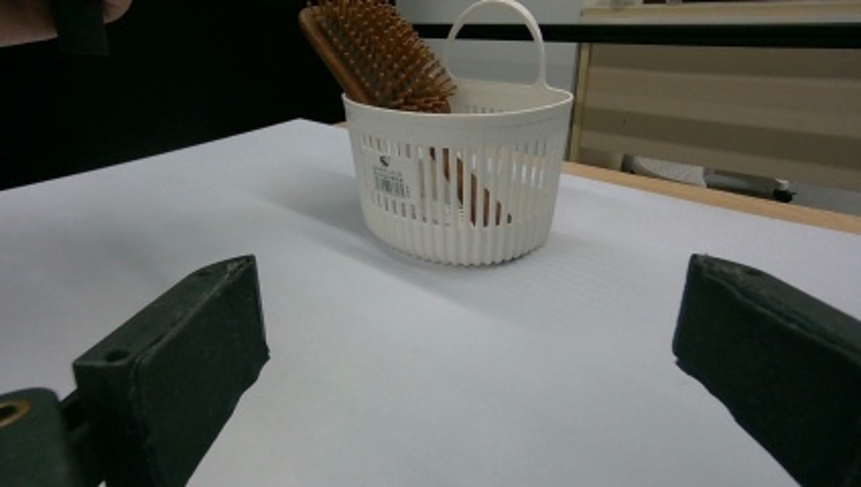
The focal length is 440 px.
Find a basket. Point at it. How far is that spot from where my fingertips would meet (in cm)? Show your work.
Where the fingertips would meet: pixel (464, 268), depth ≈ 11.2 cm
Basket: pixel (457, 191), depth ≈ 26.5 cm
Forward = object depth - fingertip depth = 26.5 - 11.2 = 15.3 cm
Right of the fingertips ≈ 0.8 cm
Down from the fingertips ≈ -3.7 cm
Distance = √(forward² + right² + down²) = √(15.3² + 0.8² + (-3.7)²) = 15.8 cm
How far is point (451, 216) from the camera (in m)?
0.272
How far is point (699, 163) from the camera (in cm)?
128.9
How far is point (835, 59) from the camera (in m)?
1.005
